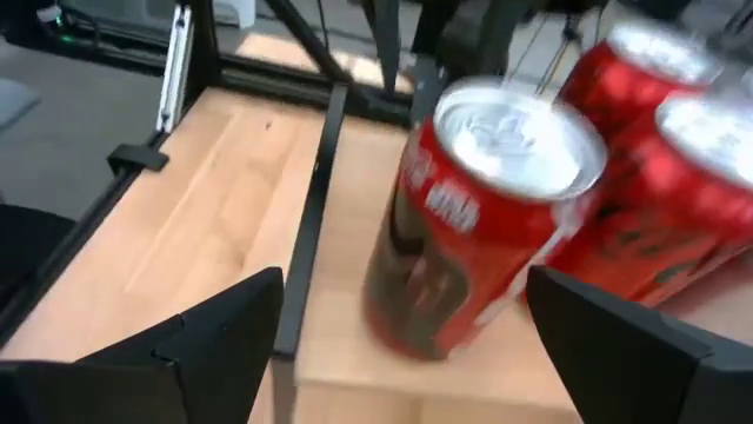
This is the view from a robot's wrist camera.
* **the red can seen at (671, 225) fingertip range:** 10.8 cm
